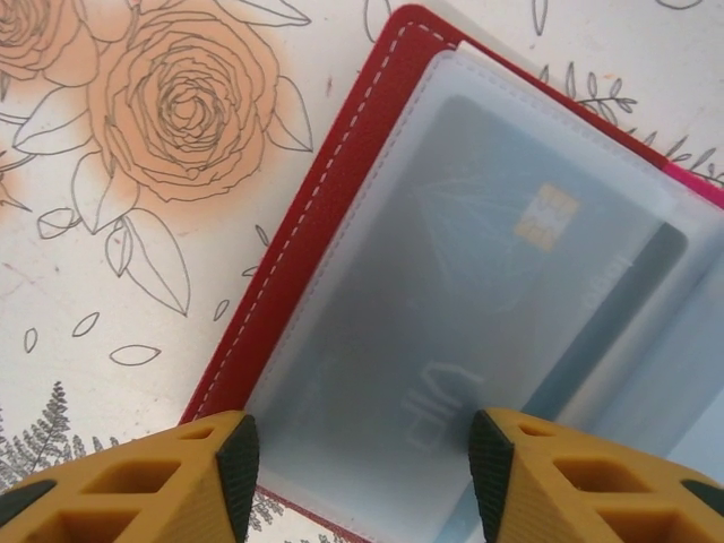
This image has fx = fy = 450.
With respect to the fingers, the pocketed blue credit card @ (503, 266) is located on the right.
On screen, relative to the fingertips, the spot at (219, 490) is lower.
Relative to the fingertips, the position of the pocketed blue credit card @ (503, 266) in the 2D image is higher.
